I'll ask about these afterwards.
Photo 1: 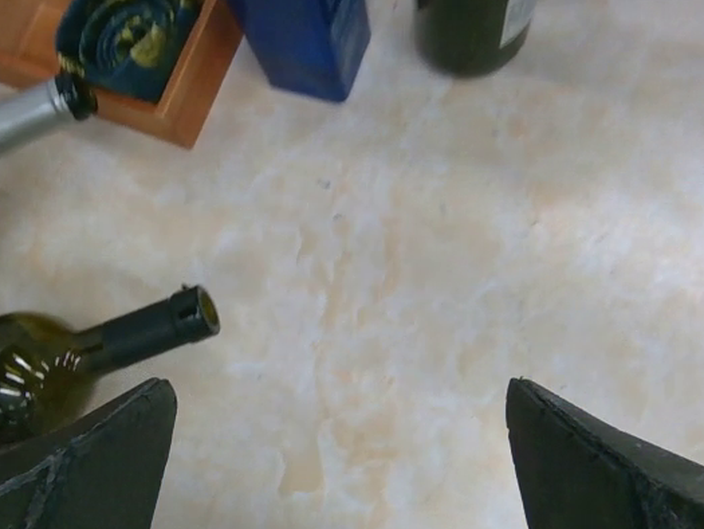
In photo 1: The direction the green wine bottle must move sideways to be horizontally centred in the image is left.
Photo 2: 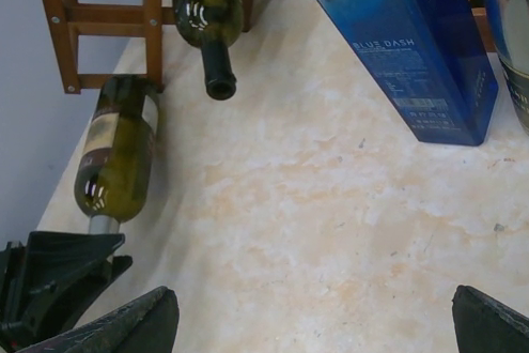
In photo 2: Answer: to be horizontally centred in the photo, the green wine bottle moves right.
